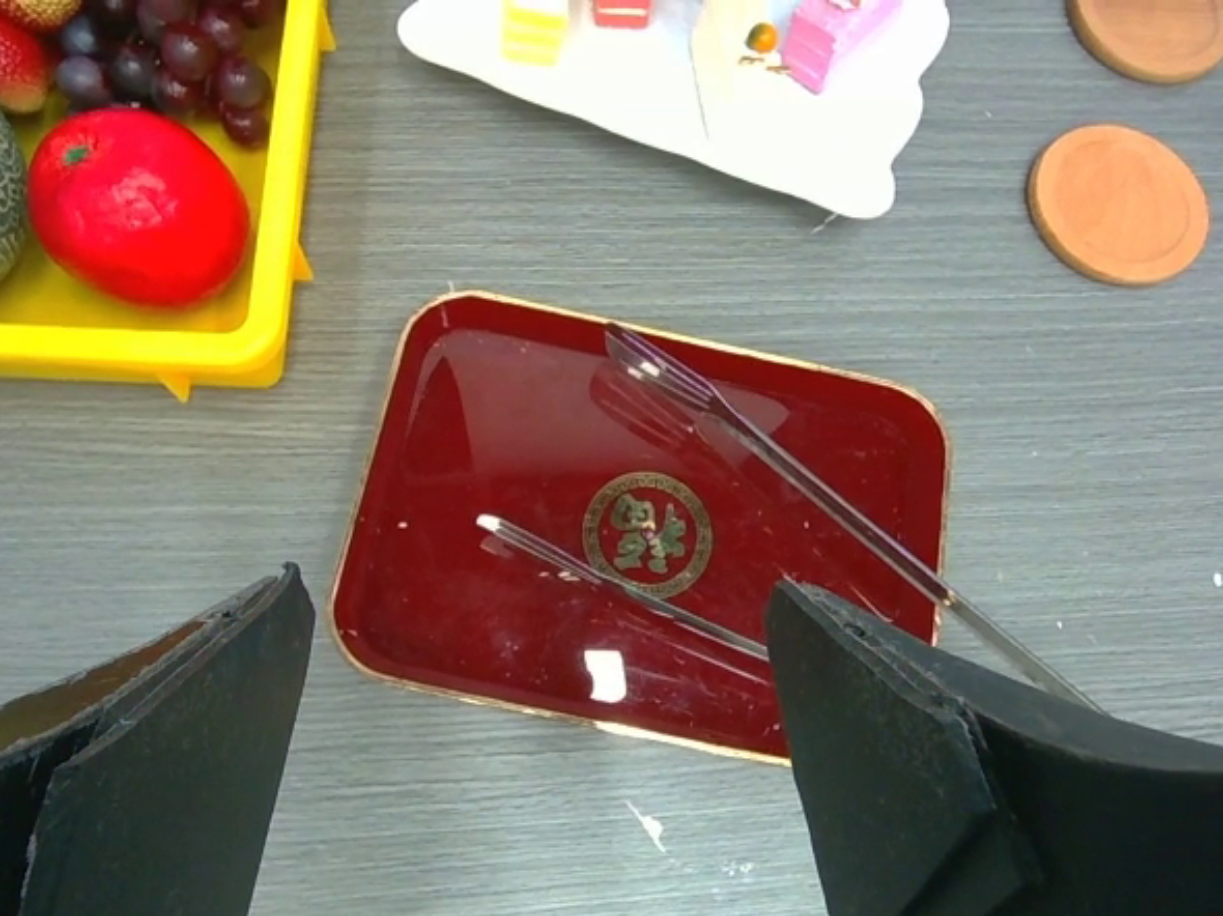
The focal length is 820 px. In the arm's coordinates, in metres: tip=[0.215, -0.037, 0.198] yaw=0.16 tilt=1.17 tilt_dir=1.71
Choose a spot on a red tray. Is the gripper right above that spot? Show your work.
Red tray: at (510, 423)
Spot straight below the gripper: (521, 679)
Gap right in the picture ≈ -0.006 m
Gap up in the picture ≈ 0.108 m
Picture right, in the arm's axes = (cos(yaw), sin(yaw)) = (cos(0.16), sin(0.16)) = (0.987, 0.159)
Picture up, in the arm's axes = (-sin(yaw), cos(yaw)) = (-0.159, 0.987)
Move = gap right * picture right + gap up * picture up = -0.006 * (0.987, 0.159) + 0.108 * (-0.159, 0.987) = (-0.023, 0.106) m
Target = tip + move = (0.215, -0.037) + (-0.023, 0.106) = (0.192, 0.069) m
Distance to move = sqrt((-0.023)^2 + 0.106^2) = 0.108 m
Lined up (within 0.02 m)? 0.108 >= 0.02, so no
